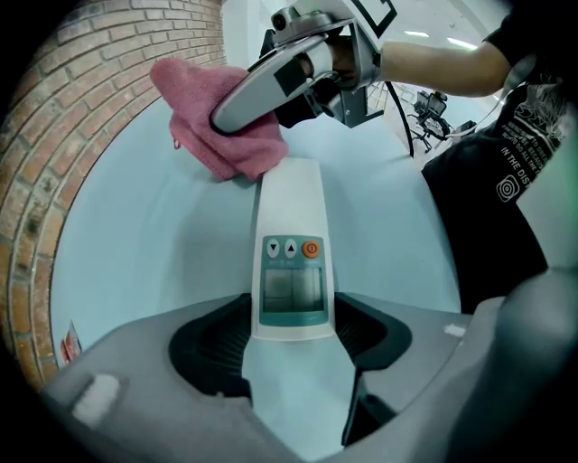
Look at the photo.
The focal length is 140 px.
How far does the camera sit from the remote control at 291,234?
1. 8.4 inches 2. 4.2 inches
2
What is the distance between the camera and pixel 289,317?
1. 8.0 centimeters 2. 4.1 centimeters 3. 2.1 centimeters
1
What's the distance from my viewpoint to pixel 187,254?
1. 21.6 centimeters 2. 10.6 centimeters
2
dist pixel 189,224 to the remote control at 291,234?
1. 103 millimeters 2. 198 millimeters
1
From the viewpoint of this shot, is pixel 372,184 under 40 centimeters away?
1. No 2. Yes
2
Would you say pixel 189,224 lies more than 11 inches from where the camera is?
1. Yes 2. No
2
